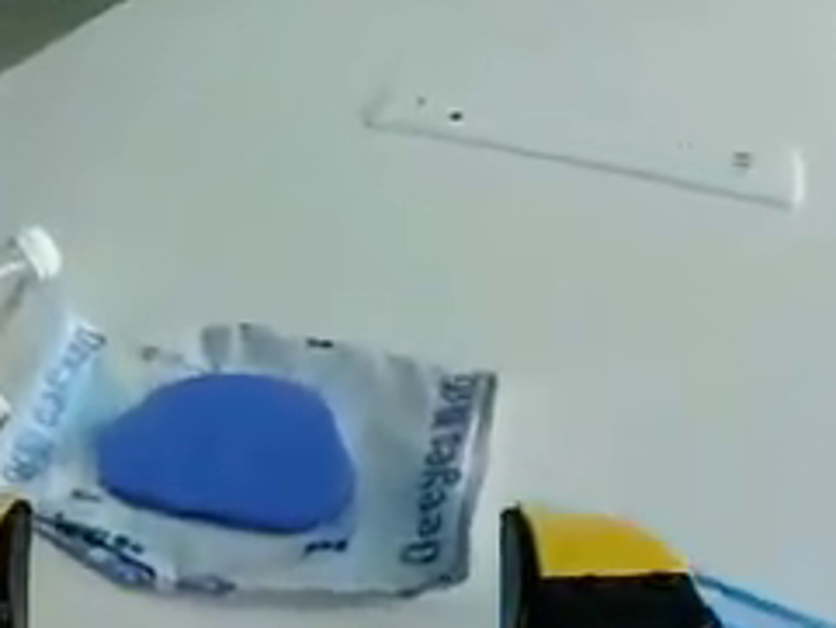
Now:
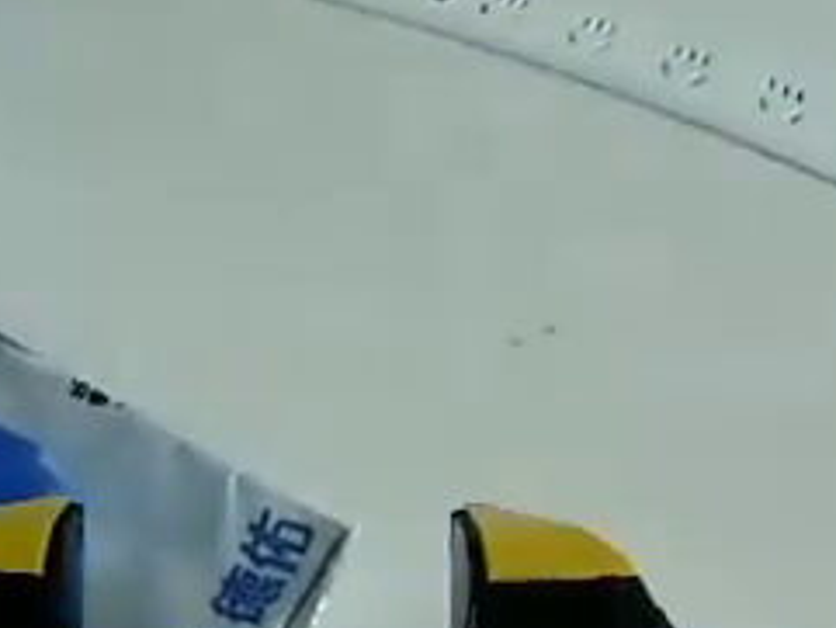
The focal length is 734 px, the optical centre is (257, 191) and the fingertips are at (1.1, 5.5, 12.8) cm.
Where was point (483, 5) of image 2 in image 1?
[487, 121]
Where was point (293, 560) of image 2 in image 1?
[470, 393]
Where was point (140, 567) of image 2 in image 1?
[378, 424]
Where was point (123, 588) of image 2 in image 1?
[375, 435]
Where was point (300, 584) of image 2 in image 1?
[478, 403]
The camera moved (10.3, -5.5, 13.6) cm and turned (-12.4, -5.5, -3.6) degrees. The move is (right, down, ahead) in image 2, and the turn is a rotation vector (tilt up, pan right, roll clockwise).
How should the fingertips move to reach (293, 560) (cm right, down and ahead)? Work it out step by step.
In image 1: (470, 393)
Lens distortion: significant, but it mostly cancels in the depth
With the camera's turn undone = (470, 393) rotated by (12.4, 5.5, 3.6) degrees = (531, 248)
Shift in y = 248 - 560 = -312 px
Pixels from centre = 248 - 191 = 57 px
Depth = (focal length * move down - pixels from centre * move ahead) / shift = (734 * (-5.5) - 57 * 13.6) / (-312) = (-4037 - 775.2) / (-312) = -4812.2 / (-312) = 15.4 cm
Right of the camera ≈ 0.8 cm
Down from the camera ≈ 8.5 cm
Offset = (right, down, depth) - fingertips = (0.8, 8.5, 15.4) - (1.1, 5.5, 12.8) = (-0.3, 3.0, 2.6) cm
Between the fingers? no
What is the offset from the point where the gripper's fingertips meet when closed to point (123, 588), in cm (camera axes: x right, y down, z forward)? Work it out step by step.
In image 1: (375, 435)
Lens distortion: too large to triangulate
Estimated depth ≈ 15.3 cm
Right of the camera ≈ -3.2 cm
Down from the camera ≈ 9.4 cm
Offset = (right, down, depth) - fingertips = (-3.2, 9.4, 15.3) - (1.1, 5.5, 12.8) = (-4.3, 3.9, 2.5) cm
Between the fingers? no
